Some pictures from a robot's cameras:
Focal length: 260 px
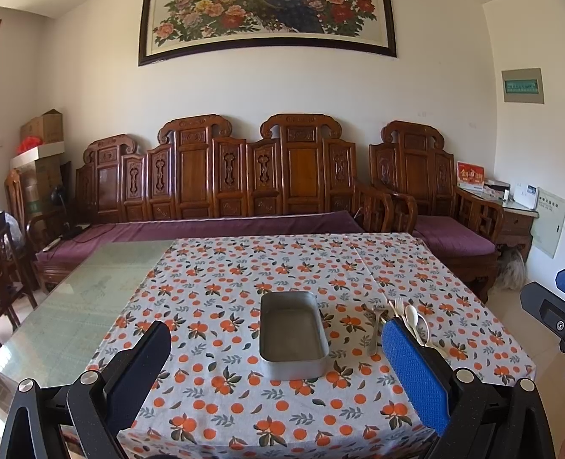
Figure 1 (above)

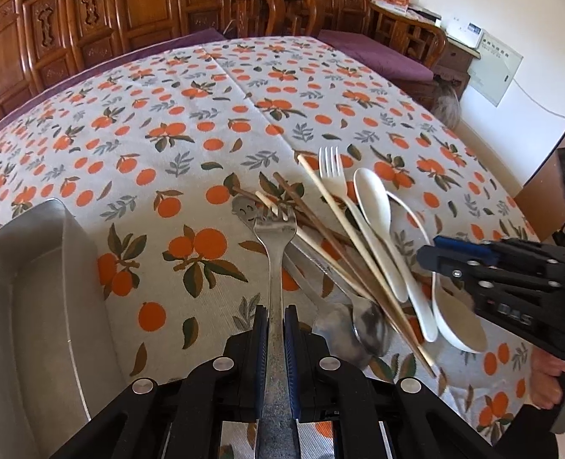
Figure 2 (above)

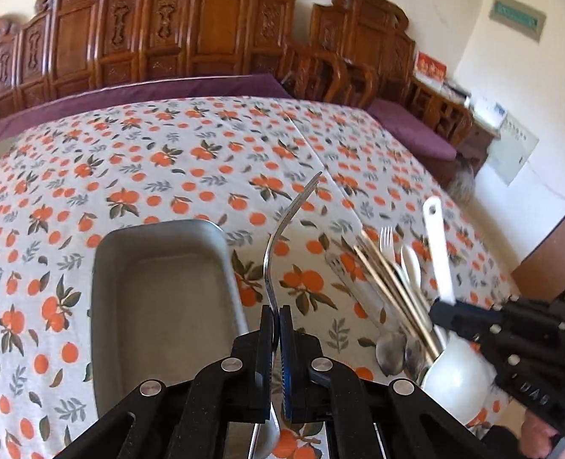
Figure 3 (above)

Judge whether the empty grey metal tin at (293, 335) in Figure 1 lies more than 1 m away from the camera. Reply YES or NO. NO
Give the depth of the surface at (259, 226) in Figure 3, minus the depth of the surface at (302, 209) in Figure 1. -1.34 m
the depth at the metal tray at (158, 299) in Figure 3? 0.22 m
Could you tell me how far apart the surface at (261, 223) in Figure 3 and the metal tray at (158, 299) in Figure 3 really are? 0.15 m
